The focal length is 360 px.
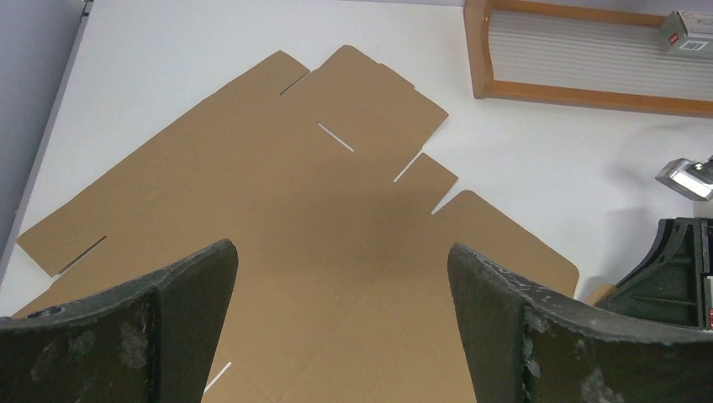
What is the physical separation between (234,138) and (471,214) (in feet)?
0.972

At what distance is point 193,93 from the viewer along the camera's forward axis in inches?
18.01

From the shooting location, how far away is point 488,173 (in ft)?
1.471

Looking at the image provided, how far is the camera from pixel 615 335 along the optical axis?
0.186 ft

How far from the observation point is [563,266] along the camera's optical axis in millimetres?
408

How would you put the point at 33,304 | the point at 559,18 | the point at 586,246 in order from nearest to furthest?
1. the point at 33,304
2. the point at 586,246
3. the point at 559,18

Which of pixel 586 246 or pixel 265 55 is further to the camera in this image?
pixel 265 55

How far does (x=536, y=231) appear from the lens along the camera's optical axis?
423 mm

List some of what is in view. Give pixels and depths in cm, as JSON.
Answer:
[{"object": "sheet", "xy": [335, 193], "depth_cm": 41.9}]

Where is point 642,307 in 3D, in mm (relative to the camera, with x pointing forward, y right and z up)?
(352, 282, -102)

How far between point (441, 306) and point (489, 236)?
10.1cm

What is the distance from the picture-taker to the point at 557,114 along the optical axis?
49.5cm

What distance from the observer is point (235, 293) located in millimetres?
365

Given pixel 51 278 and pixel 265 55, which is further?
pixel 265 55

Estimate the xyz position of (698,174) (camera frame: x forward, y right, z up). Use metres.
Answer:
(0.339, 0.324, 0.028)

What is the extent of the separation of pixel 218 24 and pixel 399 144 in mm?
311

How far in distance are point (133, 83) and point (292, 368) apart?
1.301 ft

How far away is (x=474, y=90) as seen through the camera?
496 millimetres
